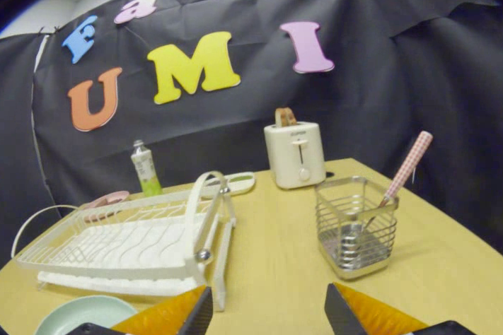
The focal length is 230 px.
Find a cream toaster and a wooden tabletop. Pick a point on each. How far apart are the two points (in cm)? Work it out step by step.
Cream toaster: pixel (296, 152), depth: about 50.7 cm
Wooden tabletop: pixel (272, 281), depth: about 26.7 cm
Offset across the image: about 24.8 cm
Depth offset = 50.7 - 26.7 = 24.0 cm
Total distance = sqrt(offset across the image^2 + depth offset^2) = sqrt(24.8^2 + 24.0^2) = 34.5 cm
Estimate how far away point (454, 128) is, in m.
0.533
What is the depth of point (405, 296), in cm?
19.4
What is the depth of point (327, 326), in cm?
18.5
